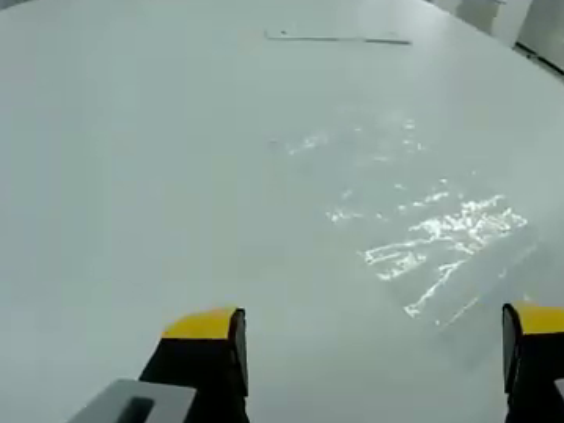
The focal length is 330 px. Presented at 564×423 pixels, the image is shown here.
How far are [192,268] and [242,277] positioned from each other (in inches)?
1.37

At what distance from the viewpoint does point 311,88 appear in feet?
1.300

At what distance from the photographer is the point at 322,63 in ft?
1.499

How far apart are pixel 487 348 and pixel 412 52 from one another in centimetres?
55.5

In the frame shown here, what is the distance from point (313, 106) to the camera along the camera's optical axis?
1.203ft

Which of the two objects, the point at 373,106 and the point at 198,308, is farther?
the point at 373,106

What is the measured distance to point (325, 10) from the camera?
66.7cm

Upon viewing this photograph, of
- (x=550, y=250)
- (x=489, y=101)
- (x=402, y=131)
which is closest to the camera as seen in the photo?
(x=550, y=250)

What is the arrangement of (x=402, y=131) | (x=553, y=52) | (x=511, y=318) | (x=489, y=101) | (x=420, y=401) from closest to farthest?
1. (x=511, y=318)
2. (x=420, y=401)
3. (x=402, y=131)
4. (x=489, y=101)
5. (x=553, y=52)

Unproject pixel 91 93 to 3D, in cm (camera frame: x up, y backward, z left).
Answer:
(13.1, -35.6, 25.3)

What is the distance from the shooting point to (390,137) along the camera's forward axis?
0.336 m

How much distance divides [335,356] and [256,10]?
682 mm

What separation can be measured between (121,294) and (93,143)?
0.565 feet

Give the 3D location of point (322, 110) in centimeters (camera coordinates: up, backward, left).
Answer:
(11.3, -36.3, -4.4)

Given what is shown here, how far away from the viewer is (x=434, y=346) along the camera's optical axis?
0.597 feet

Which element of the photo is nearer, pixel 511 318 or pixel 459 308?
pixel 511 318

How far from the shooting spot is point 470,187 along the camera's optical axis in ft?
0.944

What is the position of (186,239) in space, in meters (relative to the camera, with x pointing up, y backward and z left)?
(-0.021, -0.232, 0.069)

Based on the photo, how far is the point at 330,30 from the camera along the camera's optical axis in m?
0.559

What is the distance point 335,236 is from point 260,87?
0.233m

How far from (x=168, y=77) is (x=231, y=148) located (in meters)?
0.172

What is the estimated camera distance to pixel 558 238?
0.241 meters

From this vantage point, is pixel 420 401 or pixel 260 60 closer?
pixel 420 401
